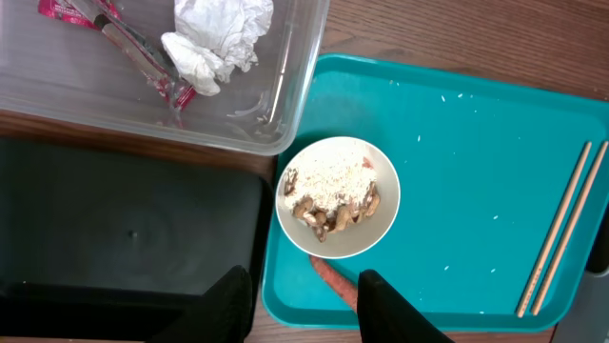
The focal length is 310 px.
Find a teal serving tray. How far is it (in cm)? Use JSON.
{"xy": [481, 138], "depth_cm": 35.0}
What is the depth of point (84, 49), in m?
0.272
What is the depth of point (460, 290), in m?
0.393
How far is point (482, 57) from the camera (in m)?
0.332
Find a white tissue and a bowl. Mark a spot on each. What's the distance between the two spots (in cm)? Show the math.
White tissue: pixel (221, 25), depth ≈ 25.1 cm
Bowl: pixel (349, 242), depth ≈ 31.7 cm
Gap in the image plane ≈ 22.3 cm
Depth gap = 31.7 - 25.1 = 6.6 cm
Distance = √(gap in the image plane² + depth gap²) = √(22.3² + 6.6²) = 23.3 cm
